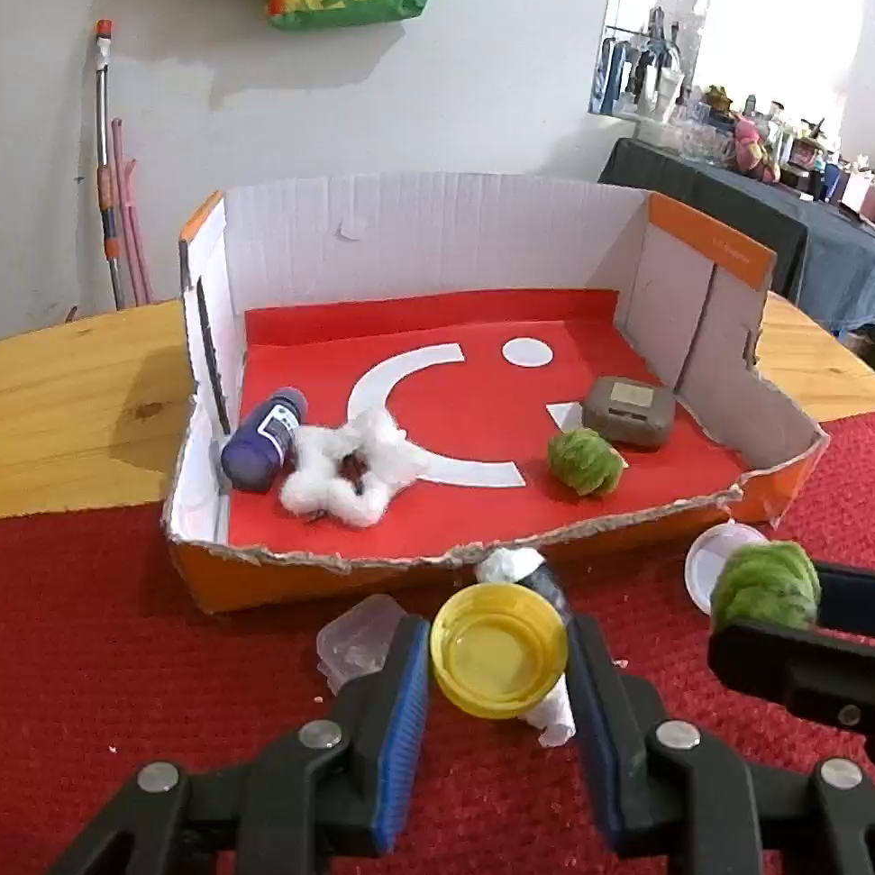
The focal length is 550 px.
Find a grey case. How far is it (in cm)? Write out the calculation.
Pixel: (628, 410)
Opposite edges: (582, 402), (671, 423)
Span in pixels = sqrt((671 - 582)^2 + (423 - 402)^2) = 91 px
Real span ≈ 4.7 cm
Depth = focal length * real span / span in pixels = 550 * 4.7 / 91 = 28.4 cm
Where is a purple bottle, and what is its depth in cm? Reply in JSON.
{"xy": [262, 444], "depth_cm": 22.1}
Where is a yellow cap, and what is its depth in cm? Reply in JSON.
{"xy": [496, 650], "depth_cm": 12.0}
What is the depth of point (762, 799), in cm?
6.6
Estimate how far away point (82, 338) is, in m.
0.337
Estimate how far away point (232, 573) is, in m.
0.166
